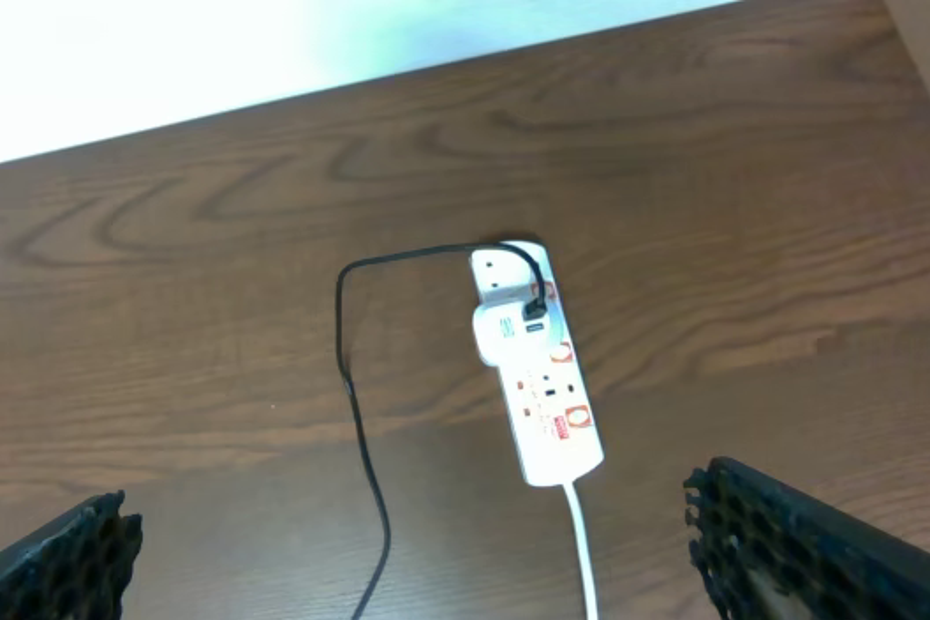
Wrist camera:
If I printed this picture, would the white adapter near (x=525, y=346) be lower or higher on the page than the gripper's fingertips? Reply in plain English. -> The white adapter near (x=525, y=346) is higher in the picture.
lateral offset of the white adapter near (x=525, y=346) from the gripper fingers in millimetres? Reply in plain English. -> The lateral move that lines the hand up with the white adapter near (x=525, y=346) is 103mm to the right.
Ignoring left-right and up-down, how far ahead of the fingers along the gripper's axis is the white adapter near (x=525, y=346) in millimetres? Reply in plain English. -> Along where the gripper points, the separation between its tips and the white adapter near (x=525, y=346) is 323mm.
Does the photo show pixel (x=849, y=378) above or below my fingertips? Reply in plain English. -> Pixel (x=849, y=378) appears above the fingertips in the photo.
